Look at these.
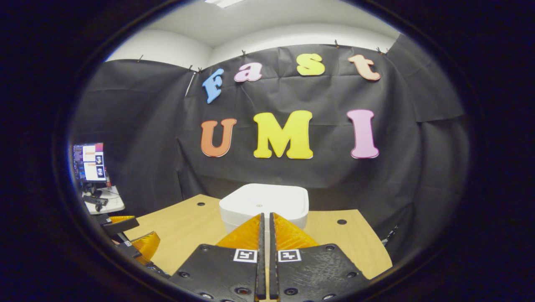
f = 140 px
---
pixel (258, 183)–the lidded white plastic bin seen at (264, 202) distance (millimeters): 509
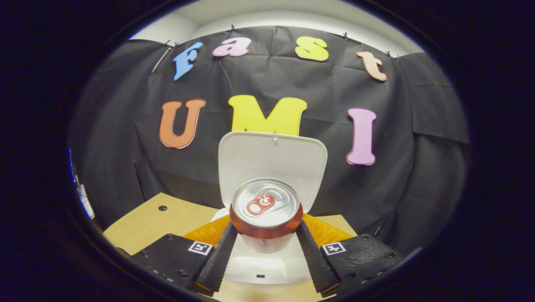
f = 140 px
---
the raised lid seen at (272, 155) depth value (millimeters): 224
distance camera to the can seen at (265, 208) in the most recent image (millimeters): 102
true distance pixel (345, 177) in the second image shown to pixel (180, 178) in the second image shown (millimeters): 865
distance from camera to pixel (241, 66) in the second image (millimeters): 533
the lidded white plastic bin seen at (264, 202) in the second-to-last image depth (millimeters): 307
